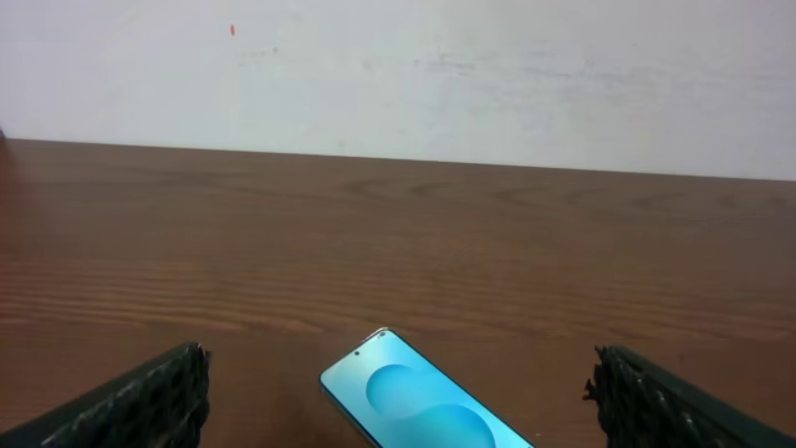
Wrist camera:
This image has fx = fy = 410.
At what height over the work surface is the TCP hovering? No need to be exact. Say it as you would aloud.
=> seventeen centimetres
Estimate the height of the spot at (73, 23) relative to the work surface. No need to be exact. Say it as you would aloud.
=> sixteen centimetres
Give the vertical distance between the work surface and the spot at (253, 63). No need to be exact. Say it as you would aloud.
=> thirteen centimetres
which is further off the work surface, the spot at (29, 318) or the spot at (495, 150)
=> the spot at (495, 150)
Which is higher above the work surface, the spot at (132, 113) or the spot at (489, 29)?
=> the spot at (489, 29)
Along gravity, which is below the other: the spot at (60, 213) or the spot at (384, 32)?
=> the spot at (60, 213)
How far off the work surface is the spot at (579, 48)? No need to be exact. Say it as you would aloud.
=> eighteen centimetres
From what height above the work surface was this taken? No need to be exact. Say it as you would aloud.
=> twenty-four centimetres
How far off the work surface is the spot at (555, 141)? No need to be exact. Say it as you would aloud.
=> four centimetres
